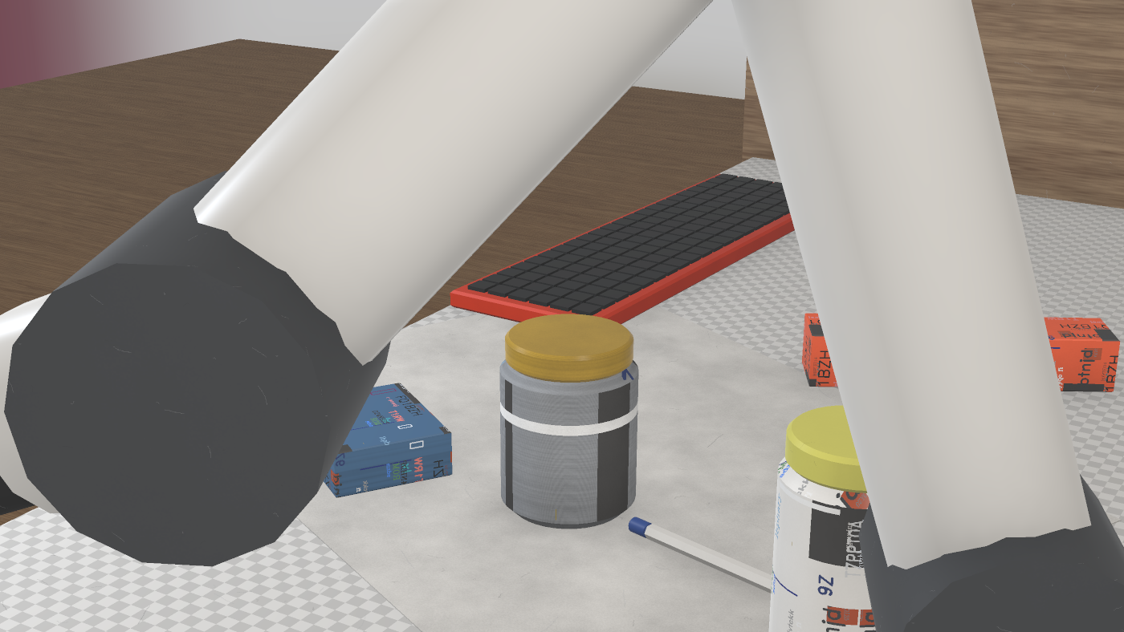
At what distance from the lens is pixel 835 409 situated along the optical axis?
677mm

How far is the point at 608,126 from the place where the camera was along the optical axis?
5.434 metres

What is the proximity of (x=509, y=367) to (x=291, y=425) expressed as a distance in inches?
16.13

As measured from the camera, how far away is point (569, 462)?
832 millimetres

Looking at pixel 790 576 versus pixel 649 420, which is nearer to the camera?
pixel 790 576

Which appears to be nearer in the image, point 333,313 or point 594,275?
point 333,313

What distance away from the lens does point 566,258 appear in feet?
4.122

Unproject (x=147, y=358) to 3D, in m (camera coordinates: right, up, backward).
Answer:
(-0.115, -0.012, -0.433)

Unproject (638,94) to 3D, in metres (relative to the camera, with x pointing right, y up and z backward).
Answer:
(0.293, 0.848, -5.958)

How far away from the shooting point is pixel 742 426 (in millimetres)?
984

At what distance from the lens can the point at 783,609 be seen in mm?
668

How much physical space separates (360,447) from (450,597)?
13.5 centimetres

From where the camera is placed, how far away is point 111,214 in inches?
171.57

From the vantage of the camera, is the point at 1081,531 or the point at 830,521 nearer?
the point at 1081,531

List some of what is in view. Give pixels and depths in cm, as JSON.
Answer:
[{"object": "keyboard", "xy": [638, 254], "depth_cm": 126.7}, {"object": "box", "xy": [391, 445], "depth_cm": 89.0}]

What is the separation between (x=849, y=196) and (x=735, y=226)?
86.5 centimetres

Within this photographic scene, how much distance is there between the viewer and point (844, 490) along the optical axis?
63.4cm

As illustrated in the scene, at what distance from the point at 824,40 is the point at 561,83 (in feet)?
0.267
